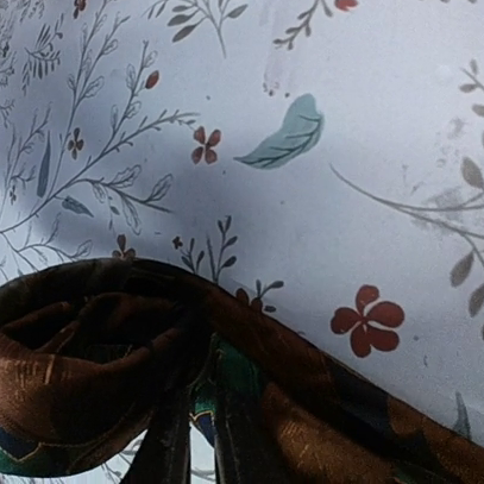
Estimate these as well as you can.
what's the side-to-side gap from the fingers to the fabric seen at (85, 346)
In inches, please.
Measured sideways from the fingers, the position of the fabric seen at (85, 346) is 1.2 in left.
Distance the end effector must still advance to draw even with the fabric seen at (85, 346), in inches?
The forward distance from the fingertips along the tool axis to the fabric seen at (85, 346) is 0.3 in.
